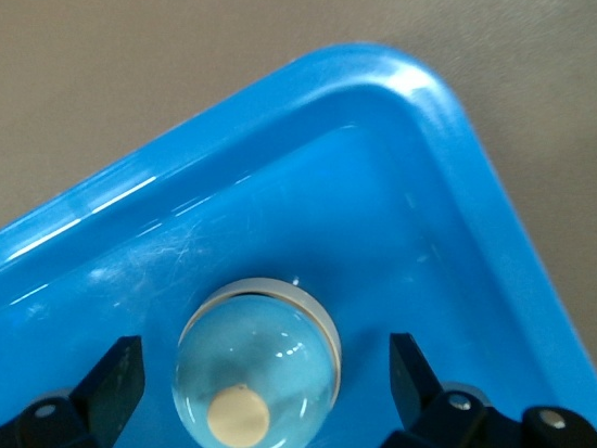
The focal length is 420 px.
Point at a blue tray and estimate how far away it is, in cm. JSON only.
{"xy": [378, 63], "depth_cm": 12.9}
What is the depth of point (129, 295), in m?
0.177
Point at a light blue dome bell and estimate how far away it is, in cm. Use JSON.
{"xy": [258, 367], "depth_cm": 13.6}
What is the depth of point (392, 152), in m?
0.156
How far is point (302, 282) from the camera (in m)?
0.169
